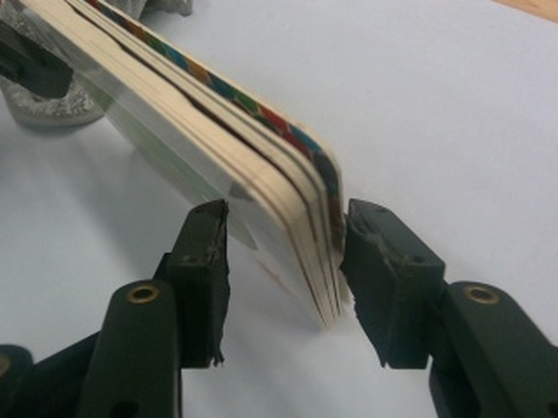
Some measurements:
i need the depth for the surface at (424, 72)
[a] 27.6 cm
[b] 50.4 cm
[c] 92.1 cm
a
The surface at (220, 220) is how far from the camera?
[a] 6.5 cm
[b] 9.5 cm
b
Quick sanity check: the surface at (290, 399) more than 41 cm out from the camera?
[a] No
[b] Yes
a
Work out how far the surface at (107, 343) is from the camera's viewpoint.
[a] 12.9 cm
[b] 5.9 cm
b
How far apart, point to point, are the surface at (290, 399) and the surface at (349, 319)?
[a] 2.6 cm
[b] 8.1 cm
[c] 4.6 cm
c
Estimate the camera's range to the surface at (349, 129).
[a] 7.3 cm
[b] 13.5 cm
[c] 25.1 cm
c
